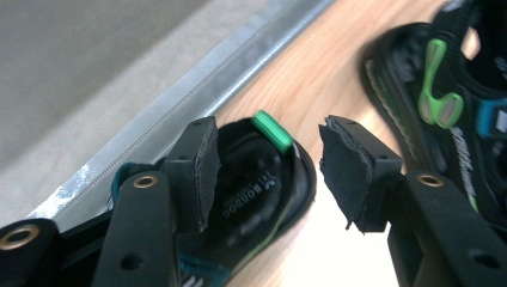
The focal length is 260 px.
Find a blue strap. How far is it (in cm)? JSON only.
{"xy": [492, 110], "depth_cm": 13.7}
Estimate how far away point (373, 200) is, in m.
0.081
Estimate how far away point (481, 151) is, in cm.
14.9
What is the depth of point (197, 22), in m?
0.223
